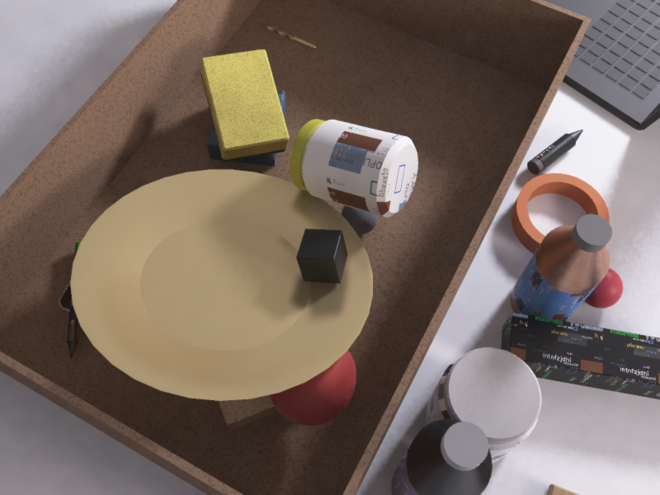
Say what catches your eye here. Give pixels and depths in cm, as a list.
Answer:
- plate (217, 286): 62.6 cm
- jar (489, 397): 57.6 cm
- bottle (445, 461): 47.9 cm

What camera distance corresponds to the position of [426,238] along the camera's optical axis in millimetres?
753

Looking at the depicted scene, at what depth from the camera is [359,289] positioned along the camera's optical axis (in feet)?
2.06

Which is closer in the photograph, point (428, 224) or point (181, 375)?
point (181, 375)

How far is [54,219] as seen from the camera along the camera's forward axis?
710mm

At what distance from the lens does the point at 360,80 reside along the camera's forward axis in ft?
2.80

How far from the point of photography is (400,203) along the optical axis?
0.66 m

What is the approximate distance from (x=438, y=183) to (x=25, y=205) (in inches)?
16.97

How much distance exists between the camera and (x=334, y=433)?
0.66 meters

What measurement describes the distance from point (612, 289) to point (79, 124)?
0.55 meters

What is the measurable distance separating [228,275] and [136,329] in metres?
0.10

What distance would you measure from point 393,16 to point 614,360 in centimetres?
49.4

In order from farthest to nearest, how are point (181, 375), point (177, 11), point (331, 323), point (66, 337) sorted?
point (177, 11) > point (66, 337) > point (331, 323) > point (181, 375)

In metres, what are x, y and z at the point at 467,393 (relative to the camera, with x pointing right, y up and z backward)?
(0.114, -0.121, -0.576)

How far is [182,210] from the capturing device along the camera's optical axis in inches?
26.64

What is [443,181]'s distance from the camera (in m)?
0.79

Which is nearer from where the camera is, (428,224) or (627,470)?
(627,470)

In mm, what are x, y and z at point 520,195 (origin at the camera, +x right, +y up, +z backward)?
(208, 57, -756)
